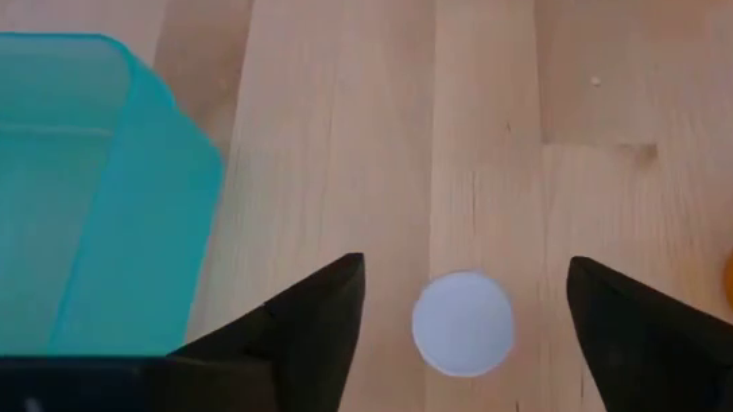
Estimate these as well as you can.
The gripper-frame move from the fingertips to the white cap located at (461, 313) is 1 millimetre left, 10 millimetres down and 0 millimetres back.
